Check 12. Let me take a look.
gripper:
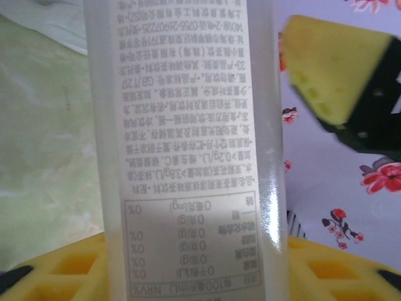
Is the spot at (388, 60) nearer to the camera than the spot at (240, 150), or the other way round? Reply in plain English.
In the comparison between the spot at (240, 150) and the spot at (388, 60), the closer to the camera is the spot at (240, 150).

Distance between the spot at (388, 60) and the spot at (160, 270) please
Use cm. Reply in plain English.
The actual distance between the spot at (388, 60) and the spot at (160, 270) is close to 16.2 cm.

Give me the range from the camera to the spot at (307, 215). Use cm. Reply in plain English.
The distance from the camera to the spot at (307, 215) is 63.4 cm.

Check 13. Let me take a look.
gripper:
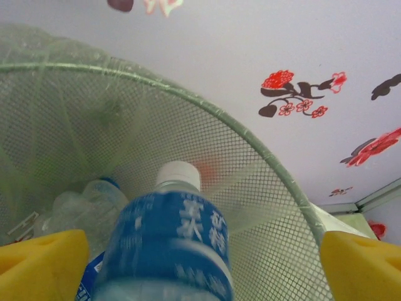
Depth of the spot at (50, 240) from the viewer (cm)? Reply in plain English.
Looking through the camera, the spot at (50, 240) is about 7.9 cm away.

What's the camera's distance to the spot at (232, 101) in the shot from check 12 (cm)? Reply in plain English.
Relative to the camera, the spot at (232, 101) in the shot from check 12 sits at a depth of 6.1 cm.

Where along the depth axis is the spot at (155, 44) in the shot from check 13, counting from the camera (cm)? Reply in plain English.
Judging by eye, the spot at (155, 44) in the shot from check 13 is 19.0 cm from the camera.

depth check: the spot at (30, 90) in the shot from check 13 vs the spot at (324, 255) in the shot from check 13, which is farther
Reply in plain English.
Between the spot at (30, 90) in the shot from check 13 and the spot at (324, 255) in the shot from check 13, the more distant from the lens is the spot at (30, 90) in the shot from check 13.

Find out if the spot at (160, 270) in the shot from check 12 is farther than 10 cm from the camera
no

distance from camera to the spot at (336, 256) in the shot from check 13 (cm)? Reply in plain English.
The z-distance from the camera to the spot at (336, 256) in the shot from check 13 is 8.4 cm.

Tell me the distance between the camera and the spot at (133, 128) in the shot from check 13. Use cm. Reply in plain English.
The camera sees the spot at (133, 128) in the shot from check 13 at a depth of 22.4 cm.

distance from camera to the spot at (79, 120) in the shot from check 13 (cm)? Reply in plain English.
The spot at (79, 120) in the shot from check 13 appears at a camera distance of 20.1 cm.

